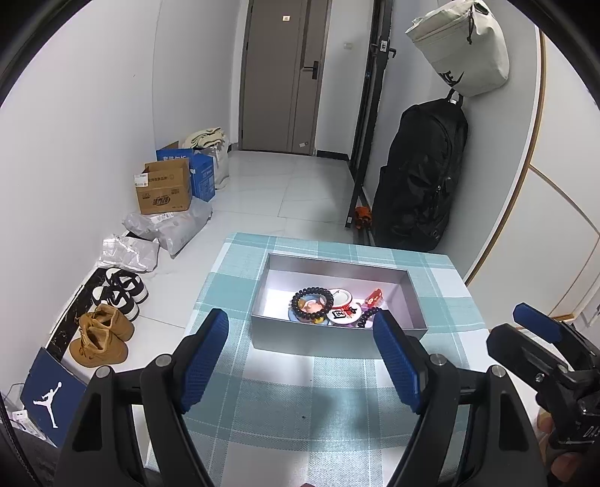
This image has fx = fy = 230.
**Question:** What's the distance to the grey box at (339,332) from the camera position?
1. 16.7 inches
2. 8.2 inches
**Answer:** 2. 8.2 inches

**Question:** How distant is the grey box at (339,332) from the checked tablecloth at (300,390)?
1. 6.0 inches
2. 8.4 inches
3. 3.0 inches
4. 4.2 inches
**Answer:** 3. 3.0 inches

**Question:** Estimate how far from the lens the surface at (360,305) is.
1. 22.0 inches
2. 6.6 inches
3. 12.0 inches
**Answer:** 3. 12.0 inches

